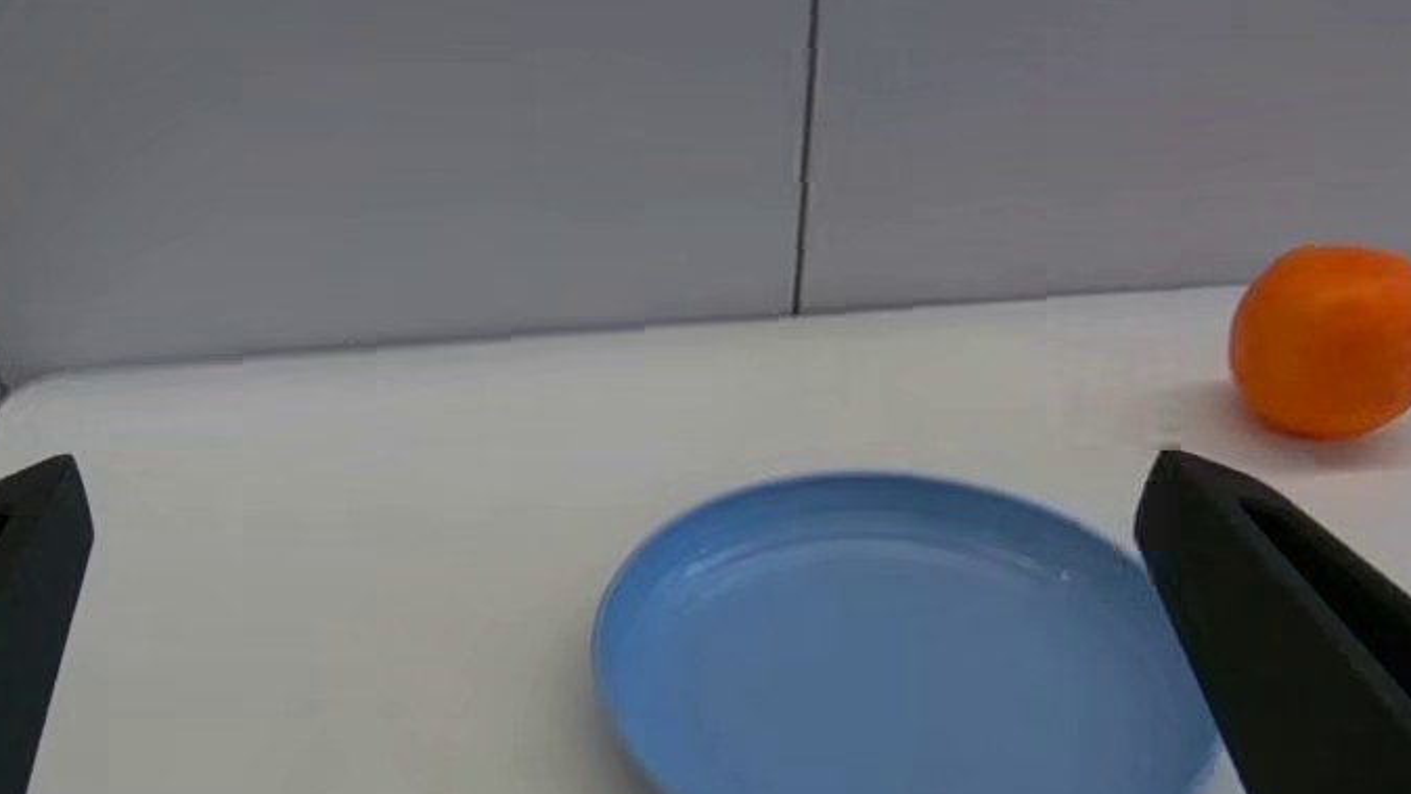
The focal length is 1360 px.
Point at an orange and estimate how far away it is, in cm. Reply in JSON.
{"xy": [1334, 338], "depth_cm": 52.1}
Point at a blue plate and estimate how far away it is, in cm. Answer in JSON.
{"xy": [905, 709], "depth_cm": 45.1}
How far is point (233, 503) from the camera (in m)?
0.580
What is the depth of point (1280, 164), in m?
0.632
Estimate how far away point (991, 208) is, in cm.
64.4
